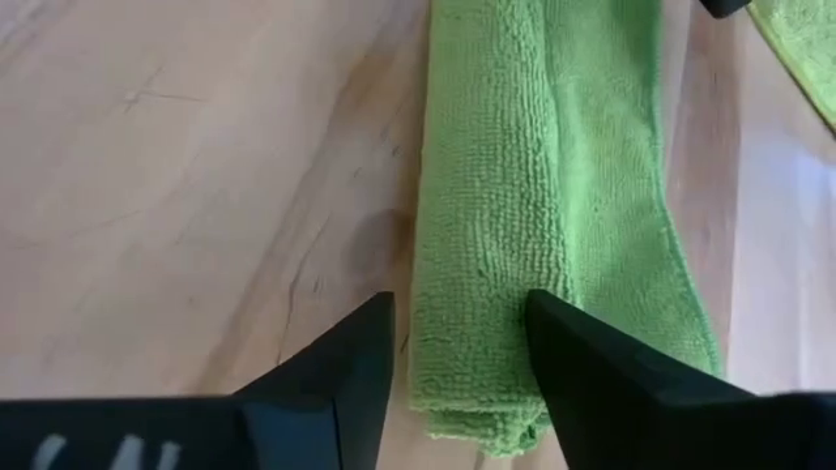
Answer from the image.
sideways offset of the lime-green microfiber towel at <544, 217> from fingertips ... right 22 mm
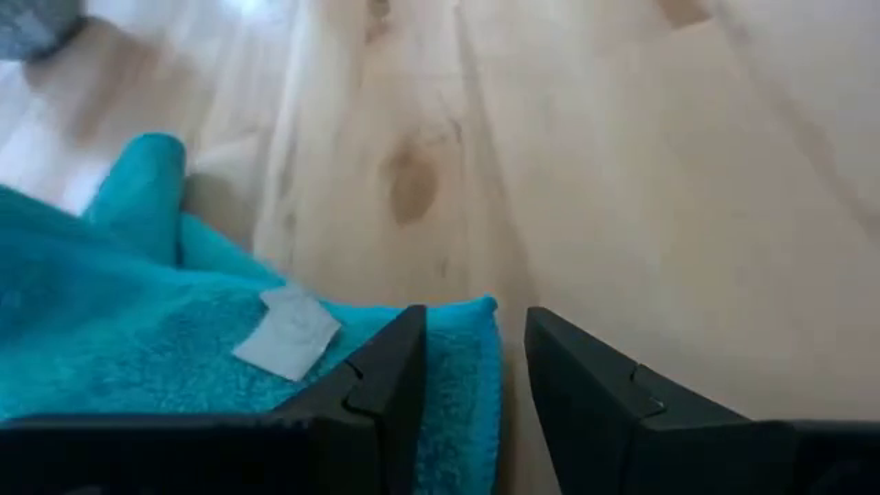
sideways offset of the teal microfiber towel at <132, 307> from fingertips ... left 106 mm
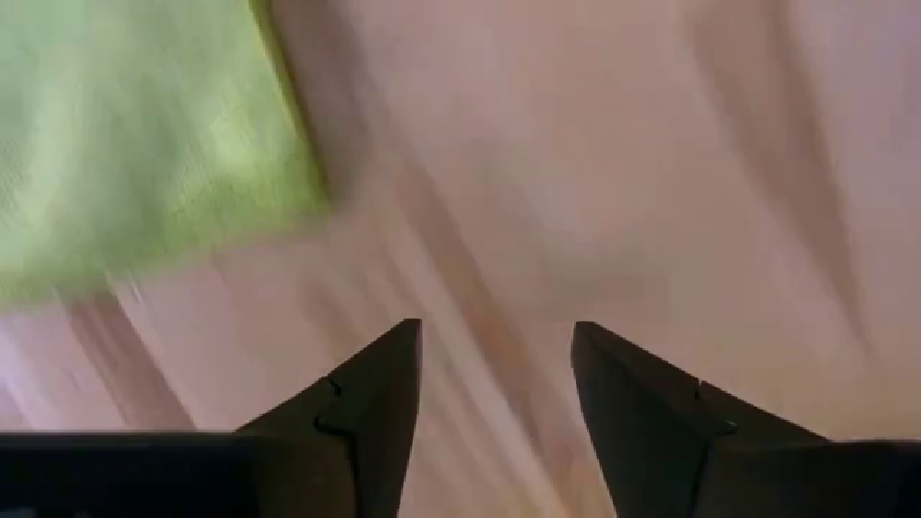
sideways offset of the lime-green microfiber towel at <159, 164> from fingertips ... left 93 mm
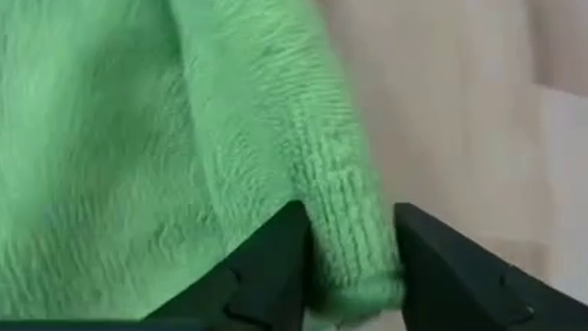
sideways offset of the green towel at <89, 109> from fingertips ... left 63 mm
